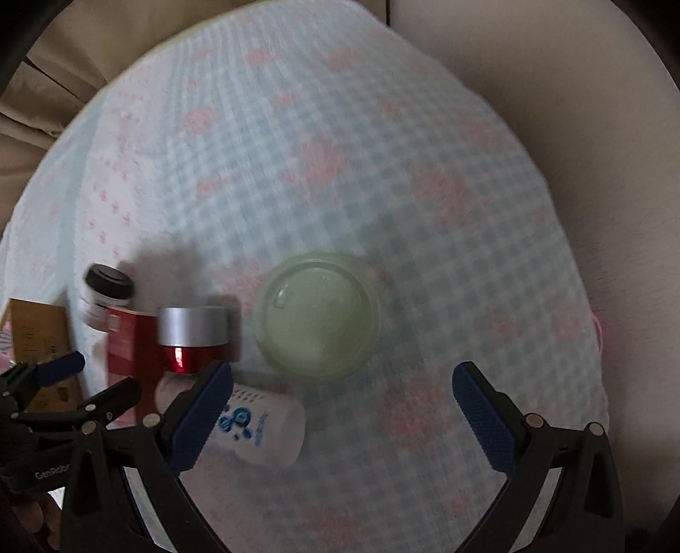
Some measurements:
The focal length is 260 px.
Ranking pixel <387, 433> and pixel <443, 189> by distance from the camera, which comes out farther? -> Pixel <443, 189>.
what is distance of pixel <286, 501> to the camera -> 134 millimetres.
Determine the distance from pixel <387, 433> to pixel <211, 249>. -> 170 millimetres.
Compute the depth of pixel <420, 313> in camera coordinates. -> 153 millimetres.
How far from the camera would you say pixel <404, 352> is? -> 149 millimetres.
